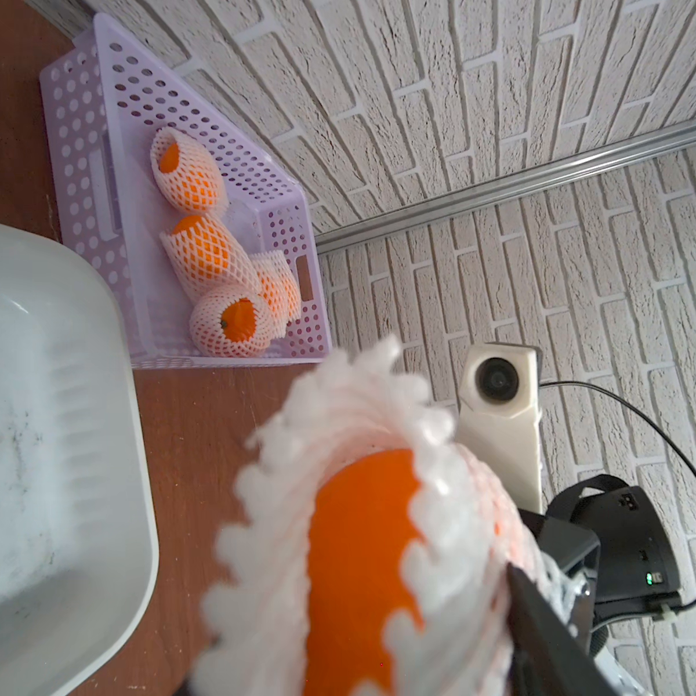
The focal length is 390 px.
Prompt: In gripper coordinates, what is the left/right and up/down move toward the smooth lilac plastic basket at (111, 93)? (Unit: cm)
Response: left 21, up 12

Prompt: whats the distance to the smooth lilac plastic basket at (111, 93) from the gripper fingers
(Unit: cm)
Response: 37

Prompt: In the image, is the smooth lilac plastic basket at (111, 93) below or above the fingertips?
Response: above

